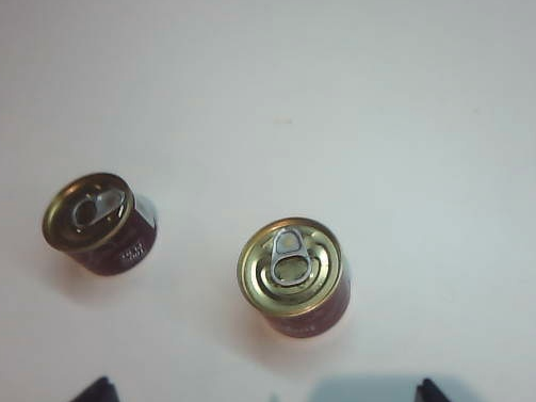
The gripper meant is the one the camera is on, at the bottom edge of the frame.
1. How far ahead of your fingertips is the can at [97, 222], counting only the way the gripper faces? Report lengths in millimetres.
172 millimetres.
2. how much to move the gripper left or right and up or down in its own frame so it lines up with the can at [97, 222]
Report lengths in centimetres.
It's 12.0 centimetres left and 7.4 centimetres down in the gripper's frame.
